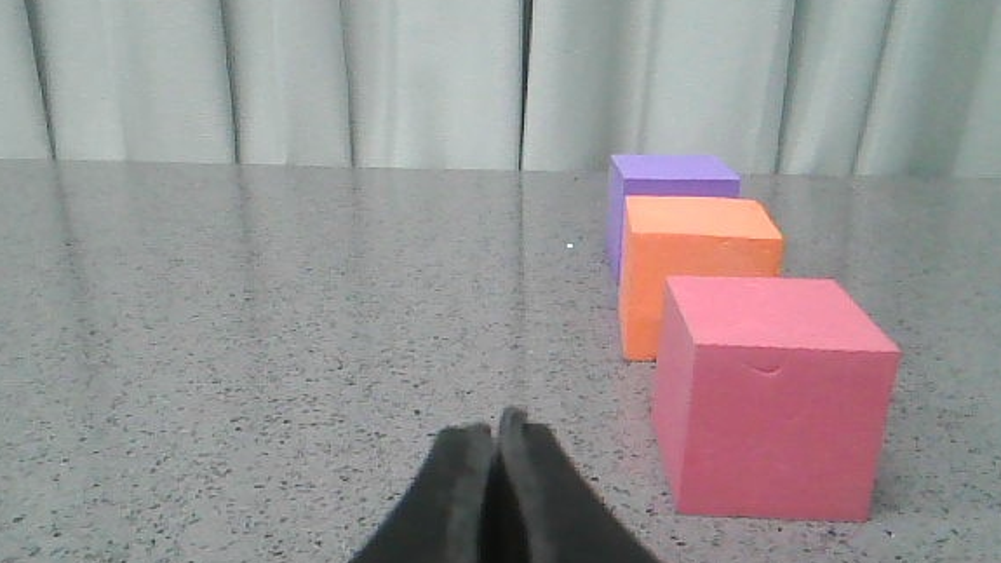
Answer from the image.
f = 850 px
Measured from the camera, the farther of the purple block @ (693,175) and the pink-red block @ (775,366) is the purple block.
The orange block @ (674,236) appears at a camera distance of 362 mm.
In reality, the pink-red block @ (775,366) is 79 mm wide.
